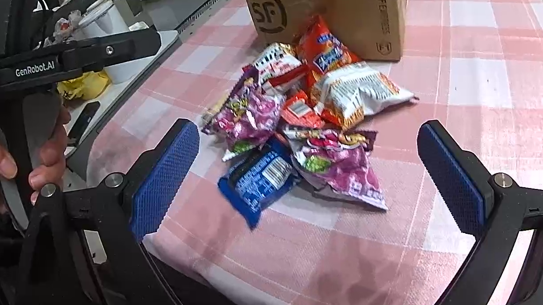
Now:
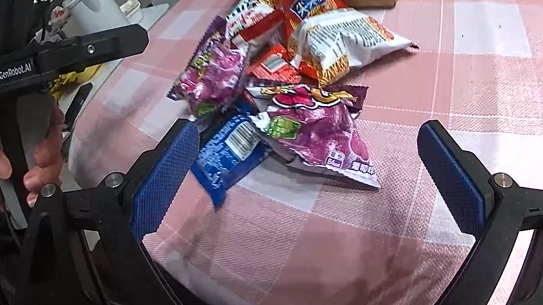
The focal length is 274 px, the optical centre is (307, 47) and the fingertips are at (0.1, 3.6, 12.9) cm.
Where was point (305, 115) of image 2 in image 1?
[334, 155]
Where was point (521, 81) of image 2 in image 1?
[501, 127]
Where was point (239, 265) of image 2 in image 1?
[273, 273]
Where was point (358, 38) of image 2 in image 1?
[372, 92]
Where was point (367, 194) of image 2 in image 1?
[377, 214]
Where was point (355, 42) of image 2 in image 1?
[370, 96]
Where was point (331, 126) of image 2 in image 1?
[353, 163]
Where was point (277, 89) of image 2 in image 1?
[309, 133]
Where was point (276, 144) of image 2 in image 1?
[310, 176]
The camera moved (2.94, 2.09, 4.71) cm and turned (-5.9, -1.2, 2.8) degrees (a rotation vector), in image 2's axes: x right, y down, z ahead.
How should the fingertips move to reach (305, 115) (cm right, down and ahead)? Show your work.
In image 1: (334, 155)
Lens distortion: small
With the camera's turn undone = (334, 155) rotated by (5.9, 1.2, -2.8) degrees = (343, 122)
Parallax in x = 343 - 305 = 38 px
Pixels from centre = 343 - 307 = 36 px
Depth = (focal length * move right - pixels from centre * move ahead) / parallax = (274 * 2.94 - 36 * 4.71) / 38 = (805.56 - 169.56) / 38 = 636 / 38 = 16.7 cm
Right of the camera = (x - centre x) * depth / focal length = (305 - 307) * 16.7 / 274 = -0.1 cm
Down from the camera = (y - centre y) * depth / focal length = (115 - 47) * 16.7 / 274 = 4.1 cm
Offset = (right, down, depth) - fingertips = (-0.1, 4.1, 16.7) - (0.1, 3.6, 12.9) = (-0.2, 0.5, 3.8) cm
Between the fingers? no
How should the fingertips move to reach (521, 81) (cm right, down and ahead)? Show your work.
In image 1: (501, 127)
Lens distortion: too large to triangulate
Depth ~ 16.9 cm
Right of the camera ~ 17.1 cm
Down from the camera ~ 2.7 cm
Offset = (right, down, depth) - fingertips = (17.1, 2.7, 16.9) - (0.1, 3.6, 12.9) = (17.0, -0.9, 4.0) cm
Between the fingers? no
